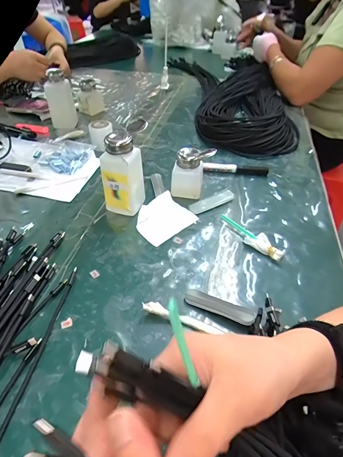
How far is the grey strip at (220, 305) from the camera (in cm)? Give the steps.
Endpoints: (185, 295), (255, 320)
Real span ≈ 8.9 cm
Span in the image = sqrt((255 - 185)^2 + (320 - 295)^2) = 74 px
Focal length ≈ 290 px
Distance = focal length * real span / span in the image = 290 * 8.9 / 74 = 34.9 cm
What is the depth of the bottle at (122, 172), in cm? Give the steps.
Endpoints: (117, 130), (126, 215)
Real span ≈ 13.3 cm
Span in the image = sqrt((126 - 117)^2 + (215 - 130)^2) = 85 px
Distance = focal length * real span / span in the image = 290 * 13.3 / 85 = 45.4 cm
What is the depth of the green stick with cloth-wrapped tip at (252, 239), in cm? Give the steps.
Endpoints: (221, 217), (283, 256)
Real span ≈ 11.1 cm
Span in the image = sqrt((283 - 221)^2 + (256 - 217)^2) = 73 px
Distance = focal length * real span / span in the image = 290 * 11.1 / 73 = 44.1 cm
